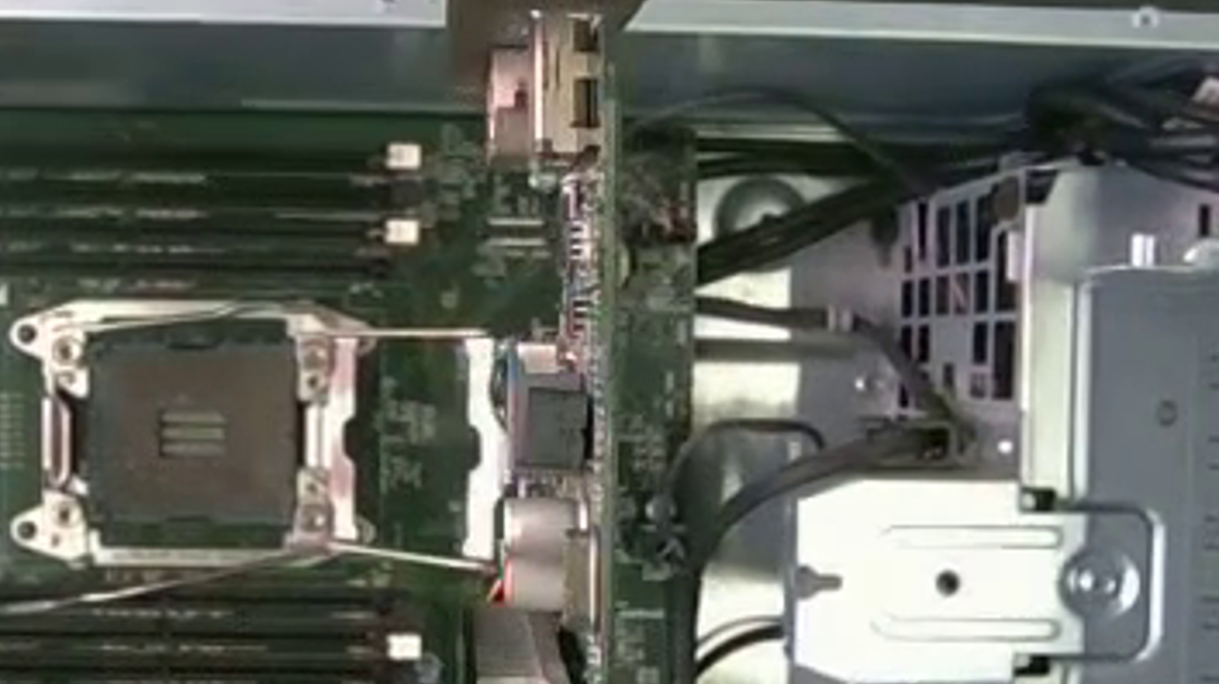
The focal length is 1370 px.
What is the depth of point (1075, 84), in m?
0.322
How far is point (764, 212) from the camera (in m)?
0.409
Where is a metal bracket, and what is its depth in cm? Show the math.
Location: (927, 578)
Opposite edges: (792, 580), (1148, 580)
Apparent size = 1148 - 792 = 356 px
True size: about 8.5 cm
Depth = focal length * true size / apparent size = 1370 * 8.5 / 356 = 32.7 cm
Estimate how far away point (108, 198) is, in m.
0.384
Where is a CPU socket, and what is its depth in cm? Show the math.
Location: (195, 419)
Opposite edges: (43, 435), (343, 435)
Apparent size = 343 - 43 = 300 px
True size: about 8.5 cm
Depth = focal length * true size / apparent size = 1370 * 8.5 / 300 = 38.8 cm
